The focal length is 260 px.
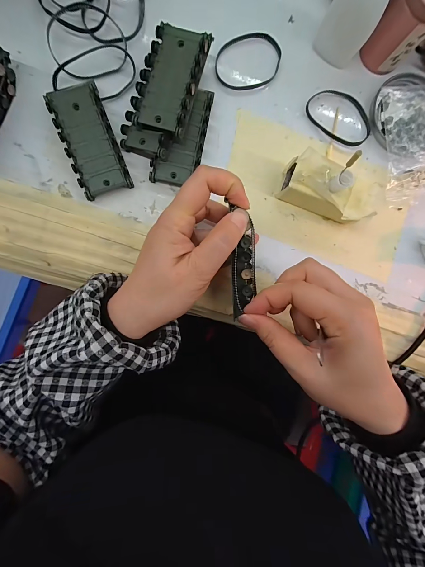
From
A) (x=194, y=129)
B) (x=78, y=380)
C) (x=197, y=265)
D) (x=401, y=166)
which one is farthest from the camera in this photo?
(x=401, y=166)

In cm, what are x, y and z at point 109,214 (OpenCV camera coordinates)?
(-9.4, -6.4, 23.8)

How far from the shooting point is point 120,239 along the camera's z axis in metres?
0.234

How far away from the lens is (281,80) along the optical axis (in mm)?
256

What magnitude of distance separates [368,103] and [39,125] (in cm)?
31.7

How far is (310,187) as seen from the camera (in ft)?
0.742

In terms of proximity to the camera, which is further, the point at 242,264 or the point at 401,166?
the point at 401,166

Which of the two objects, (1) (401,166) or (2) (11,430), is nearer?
(2) (11,430)

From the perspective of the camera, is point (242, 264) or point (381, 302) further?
point (381, 302)

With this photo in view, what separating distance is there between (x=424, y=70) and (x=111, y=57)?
322 mm

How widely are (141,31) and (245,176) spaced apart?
6.25 inches

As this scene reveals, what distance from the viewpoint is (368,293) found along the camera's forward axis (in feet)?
0.882

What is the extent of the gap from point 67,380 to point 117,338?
0.196 ft

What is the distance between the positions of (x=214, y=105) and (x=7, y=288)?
0.505m

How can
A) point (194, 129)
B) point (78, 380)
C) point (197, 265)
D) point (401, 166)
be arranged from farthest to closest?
point (401, 166)
point (194, 129)
point (78, 380)
point (197, 265)

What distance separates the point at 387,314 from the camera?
0.271m

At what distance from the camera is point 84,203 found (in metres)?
0.236

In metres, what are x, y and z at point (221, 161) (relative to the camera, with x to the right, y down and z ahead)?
(0.008, -0.117, 0.248)

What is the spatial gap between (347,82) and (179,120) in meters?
0.185

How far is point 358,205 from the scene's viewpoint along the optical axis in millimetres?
230

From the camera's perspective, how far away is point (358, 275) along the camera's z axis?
26.8 cm

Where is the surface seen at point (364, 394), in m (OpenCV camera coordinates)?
(0.097, 0.072, 0.167)

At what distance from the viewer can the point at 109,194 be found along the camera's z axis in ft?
0.783
